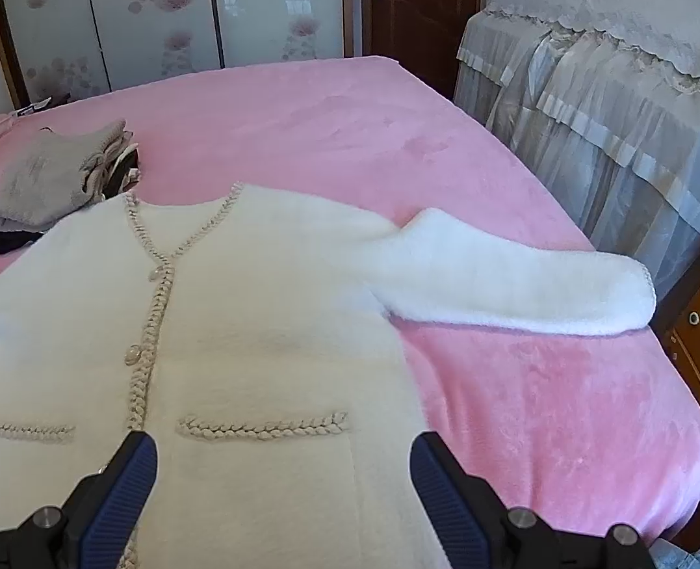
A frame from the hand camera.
Query: I need to know: is point <310, 56> nearer the camera than point <229, 214> is?
Result: no
Query: How long would a straight line from point <386, 8> to point <229, 214> be, in inches? A rough figure will do.
Result: ~105 inches
Query: Please estimate how far point <310, 56> lies from point <382, 367>. (in inches) A rough figure will do.
Result: ~86 inches
Query: Of point <382, 367> and point <386, 8>, which one is farther from the camera?
Result: point <386, 8>
Query: Compute the norm of the vector from point <615, 328> to point <589, 443>. (in inches) A rough figure will do.
Result: ~7 inches
Query: Is it the case that point <615, 328> lies farther from the camera than point <569, 123>?
Result: no
Query: Give me the range from the camera to point <589, 443>. (in inches) A rough figure will do.
Result: ~12 inches
